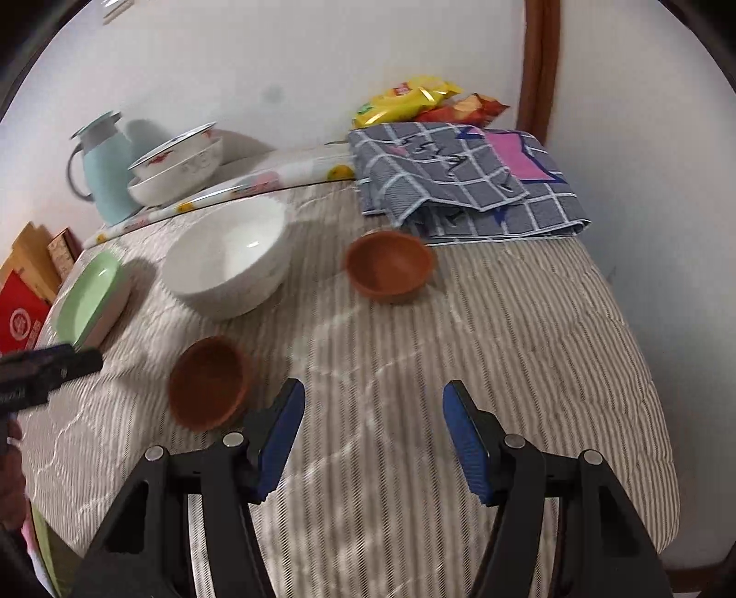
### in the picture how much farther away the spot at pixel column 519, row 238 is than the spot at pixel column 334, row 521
13.5 cm.

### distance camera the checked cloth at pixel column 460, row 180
28.2 cm.

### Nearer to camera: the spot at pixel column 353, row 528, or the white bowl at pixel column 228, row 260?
The spot at pixel column 353, row 528.

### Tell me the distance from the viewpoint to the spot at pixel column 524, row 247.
26.7 cm.

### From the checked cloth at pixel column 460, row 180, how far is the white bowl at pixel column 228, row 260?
26.2 cm.

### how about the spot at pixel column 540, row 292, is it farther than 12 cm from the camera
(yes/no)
Yes.

